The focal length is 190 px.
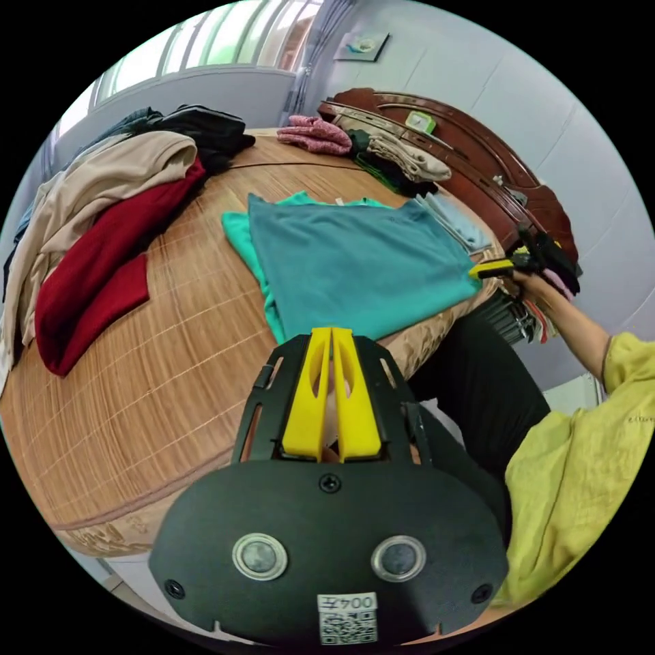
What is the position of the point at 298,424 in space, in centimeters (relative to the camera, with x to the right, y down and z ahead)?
(-1.2, 3.5, 6.8)

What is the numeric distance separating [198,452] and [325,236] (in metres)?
0.38

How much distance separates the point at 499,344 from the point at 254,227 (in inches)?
21.63

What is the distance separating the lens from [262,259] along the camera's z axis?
0.27m

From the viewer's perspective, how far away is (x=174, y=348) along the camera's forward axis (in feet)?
0.66

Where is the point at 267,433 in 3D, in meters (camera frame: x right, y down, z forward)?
(-0.023, 0.037, 0.063)

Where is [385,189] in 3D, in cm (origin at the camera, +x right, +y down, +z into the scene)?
(24.8, -63.0, 69.1)

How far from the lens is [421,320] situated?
33.9 cm

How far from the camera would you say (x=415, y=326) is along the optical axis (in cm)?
33.1

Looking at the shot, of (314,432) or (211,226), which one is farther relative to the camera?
(211,226)

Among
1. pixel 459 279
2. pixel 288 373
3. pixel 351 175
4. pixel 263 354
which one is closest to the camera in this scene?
pixel 288 373

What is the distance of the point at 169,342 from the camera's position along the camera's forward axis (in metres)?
0.20

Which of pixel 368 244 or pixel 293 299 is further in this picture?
pixel 368 244

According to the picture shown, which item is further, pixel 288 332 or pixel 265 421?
pixel 288 332

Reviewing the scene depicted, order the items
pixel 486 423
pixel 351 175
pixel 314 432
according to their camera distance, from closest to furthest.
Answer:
pixel 314 432
pixel 486 423
pixel 351 175

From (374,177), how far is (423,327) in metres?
0.84

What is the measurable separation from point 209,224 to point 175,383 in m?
0.32

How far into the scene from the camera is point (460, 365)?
376 mm

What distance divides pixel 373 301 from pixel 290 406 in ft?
0.90

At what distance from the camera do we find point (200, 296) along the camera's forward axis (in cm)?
24.5

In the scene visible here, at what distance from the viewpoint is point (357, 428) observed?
2.67 inches

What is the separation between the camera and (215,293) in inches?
10.04

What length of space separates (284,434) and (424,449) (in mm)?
53
